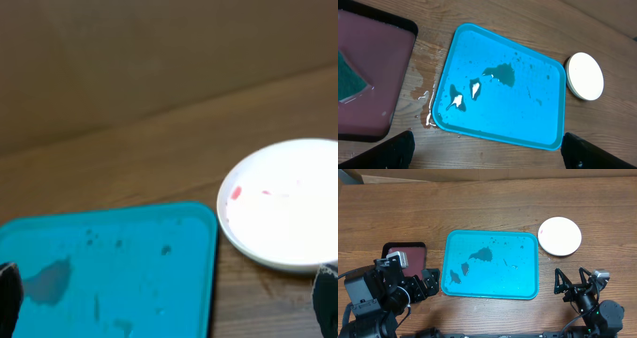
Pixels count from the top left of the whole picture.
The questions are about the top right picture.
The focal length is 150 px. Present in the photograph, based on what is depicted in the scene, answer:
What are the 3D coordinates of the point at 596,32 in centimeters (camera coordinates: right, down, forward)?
(51.4, -24.8, 71.0)

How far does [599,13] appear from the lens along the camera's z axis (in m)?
0.694

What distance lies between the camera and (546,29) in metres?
0.581

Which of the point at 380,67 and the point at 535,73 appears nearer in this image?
the point at 380,67

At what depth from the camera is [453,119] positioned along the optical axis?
0.378 meters

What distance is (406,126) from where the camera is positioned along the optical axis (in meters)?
0.338

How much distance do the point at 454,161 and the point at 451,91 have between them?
6.68 inches

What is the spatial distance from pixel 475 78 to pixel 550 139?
0.306m

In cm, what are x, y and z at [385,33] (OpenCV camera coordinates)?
(-24.2, -12.1, 35.5)

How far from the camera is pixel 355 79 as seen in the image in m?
0.293

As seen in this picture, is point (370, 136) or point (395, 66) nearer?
point (370, 136)

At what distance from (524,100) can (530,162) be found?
180mm

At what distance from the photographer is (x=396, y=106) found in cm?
33.8

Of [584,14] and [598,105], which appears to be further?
[584,14]

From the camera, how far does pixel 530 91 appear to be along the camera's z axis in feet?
1.597

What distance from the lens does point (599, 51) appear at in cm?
68.8

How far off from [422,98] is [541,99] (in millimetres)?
359
